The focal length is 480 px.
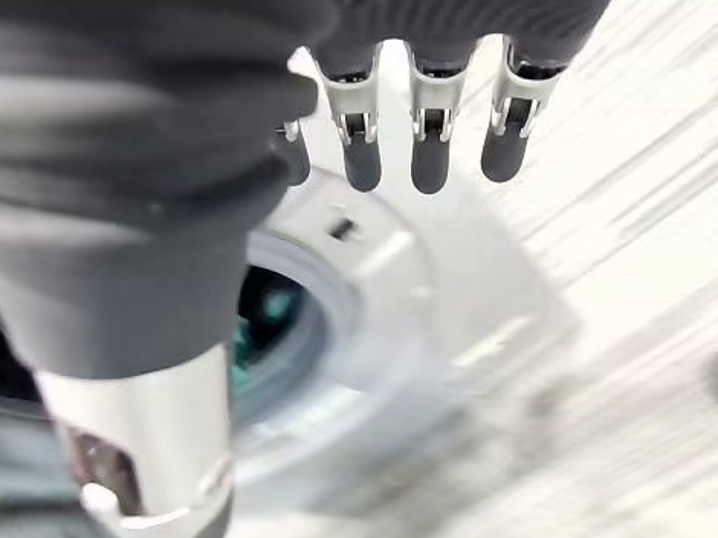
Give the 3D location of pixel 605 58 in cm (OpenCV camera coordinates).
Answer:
(32.9, -27.9, 64.7)

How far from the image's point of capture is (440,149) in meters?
0.18

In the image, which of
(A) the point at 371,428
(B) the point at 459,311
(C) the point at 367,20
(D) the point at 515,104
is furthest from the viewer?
(A) the point at 371,428

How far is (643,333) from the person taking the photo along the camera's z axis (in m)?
0.55

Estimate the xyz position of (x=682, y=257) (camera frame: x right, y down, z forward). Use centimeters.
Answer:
(37.8, -1.4, 54.8)

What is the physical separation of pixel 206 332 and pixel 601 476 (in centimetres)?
60.2

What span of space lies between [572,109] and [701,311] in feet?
1.02

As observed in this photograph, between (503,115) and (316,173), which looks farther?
(316,173)

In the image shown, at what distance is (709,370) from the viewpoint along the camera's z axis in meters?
0.51

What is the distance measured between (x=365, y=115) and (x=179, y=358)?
12.2cm

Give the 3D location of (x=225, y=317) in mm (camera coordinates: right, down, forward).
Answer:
(-19, 7, 71)

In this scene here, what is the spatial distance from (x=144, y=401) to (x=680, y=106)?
0.70 meters

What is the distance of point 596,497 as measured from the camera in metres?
0.53

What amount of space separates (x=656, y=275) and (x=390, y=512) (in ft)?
1.61

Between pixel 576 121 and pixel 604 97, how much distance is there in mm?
43

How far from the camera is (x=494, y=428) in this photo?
0.61 meters

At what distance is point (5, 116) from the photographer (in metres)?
0.04

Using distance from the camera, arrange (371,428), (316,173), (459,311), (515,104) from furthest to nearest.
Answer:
(371,428)
(459,311)
(316,173)
(515,104)

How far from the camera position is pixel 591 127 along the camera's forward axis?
634mm

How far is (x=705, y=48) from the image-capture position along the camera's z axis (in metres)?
0.58

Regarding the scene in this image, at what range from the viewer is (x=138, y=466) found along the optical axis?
3.00 inches

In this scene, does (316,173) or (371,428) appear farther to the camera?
(371,428)

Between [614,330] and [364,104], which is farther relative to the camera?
[614,330]
